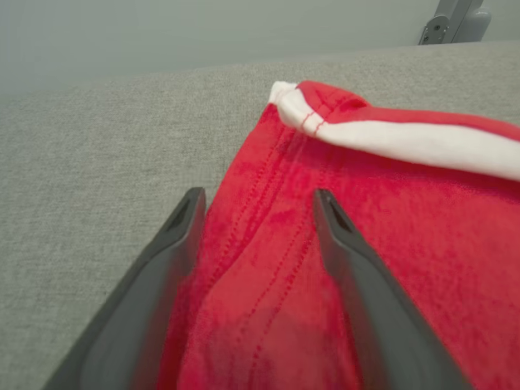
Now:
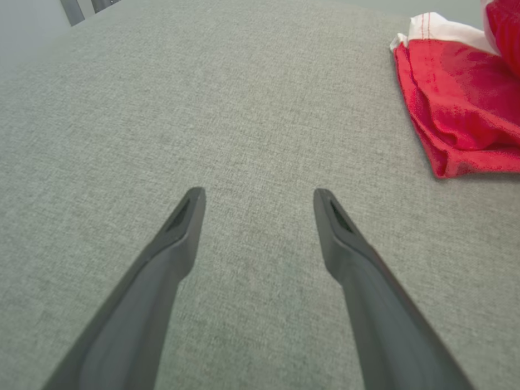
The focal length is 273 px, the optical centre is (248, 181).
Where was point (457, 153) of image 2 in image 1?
moved
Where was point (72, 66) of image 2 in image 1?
out of view
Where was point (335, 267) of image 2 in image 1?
on the gripper
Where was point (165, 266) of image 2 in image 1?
on the gripper
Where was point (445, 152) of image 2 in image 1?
moved
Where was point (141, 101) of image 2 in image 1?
out of view
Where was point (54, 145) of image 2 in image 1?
out of view
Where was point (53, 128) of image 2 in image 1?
out of view
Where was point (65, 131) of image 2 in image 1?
out of view
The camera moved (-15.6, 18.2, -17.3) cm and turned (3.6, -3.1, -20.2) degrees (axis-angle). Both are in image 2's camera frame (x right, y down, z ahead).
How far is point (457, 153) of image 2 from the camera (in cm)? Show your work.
In image 1: it moved, so can't triangulate
Estimated depth ≈ 15.5 cm
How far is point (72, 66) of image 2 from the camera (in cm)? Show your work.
In image 1: out of view, so can't triangulate
Estimated depth ≈ 22.1 cm
